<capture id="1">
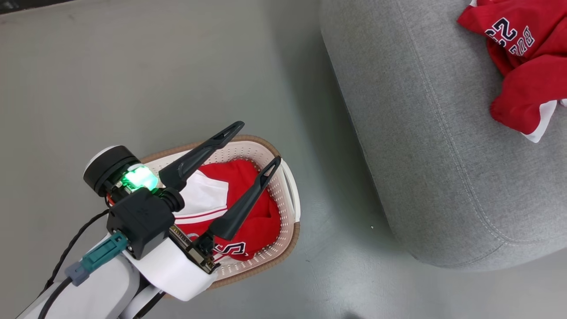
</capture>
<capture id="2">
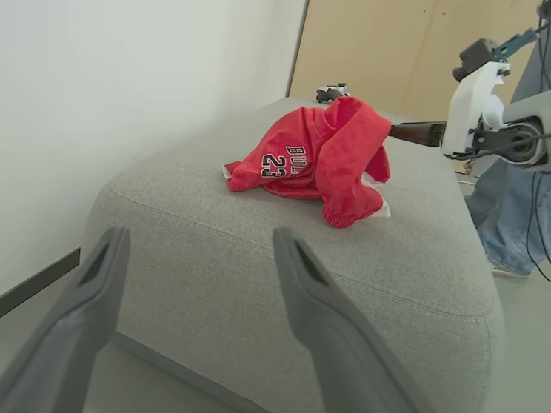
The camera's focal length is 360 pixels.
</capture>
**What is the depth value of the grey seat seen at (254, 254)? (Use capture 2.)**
~44.6 cm.

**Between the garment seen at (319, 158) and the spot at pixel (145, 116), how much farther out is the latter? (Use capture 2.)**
~46.6 cm.

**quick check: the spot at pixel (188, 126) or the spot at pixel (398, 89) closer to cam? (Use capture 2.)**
The spot at pixel (188, 126).

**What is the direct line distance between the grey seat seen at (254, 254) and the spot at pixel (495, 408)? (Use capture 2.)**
~60.1 cm.

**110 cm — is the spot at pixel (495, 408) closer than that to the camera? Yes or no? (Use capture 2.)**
Yes.

